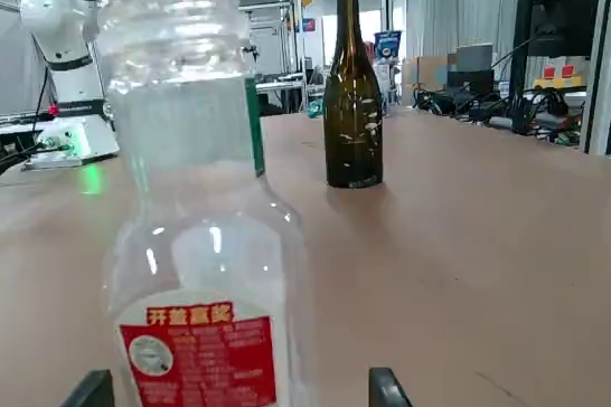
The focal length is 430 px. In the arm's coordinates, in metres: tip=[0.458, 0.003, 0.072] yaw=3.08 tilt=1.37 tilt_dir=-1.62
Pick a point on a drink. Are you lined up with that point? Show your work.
Drink: at (206, 285)
Where the gripper would land if it went straight down: below the image
Offset right in the image ≈ -0.004 m
Offset up in the image ≈ -0.029 m, ignoring height (the point only appears above the landing spot because of the viewpoint)
Image right, in the arm's axes = (cos(yaw), sin(yaw)) = (cos(3.08), sin(3.08)) = (-0.998, 0.062)
Image up, in the arm's axes = (-sin(yaw), cos(yaw)) = (-0.062, -0.998)
Move = offset right * image right + offset up * image up = -0.004 * (-0.998, 0.062) + (-0.029) * (-0.062, -0.998) = (0.006, 0.029) m
Target = tip + move = (0.458, 0.003) + (0.006, 0.029) = (0.464, 0.032) m
Length of the move = sqrt(0.006^2 + 0.029^2) = 0.030 m
Lined up (within 0.02 m)? 0.030 >= 0.02, so no
